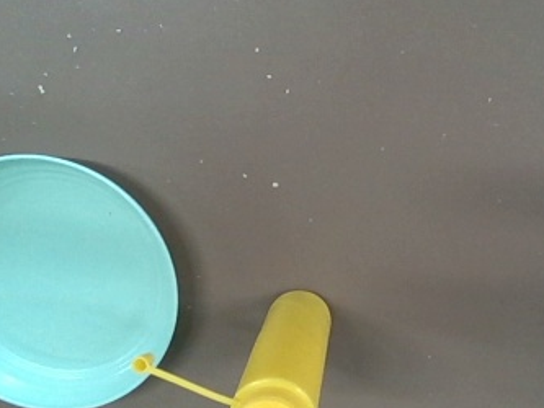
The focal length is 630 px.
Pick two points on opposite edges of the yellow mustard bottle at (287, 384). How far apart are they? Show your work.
Actual size ~ 4.7 cm
Endpoints: (245, 368), (319, 397)
Size in pixels = sqrt((319 - 245)**2 + (397 - 368)**2) = 79 px
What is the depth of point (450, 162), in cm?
45.2
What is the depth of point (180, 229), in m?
0.47
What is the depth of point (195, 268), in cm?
47.7
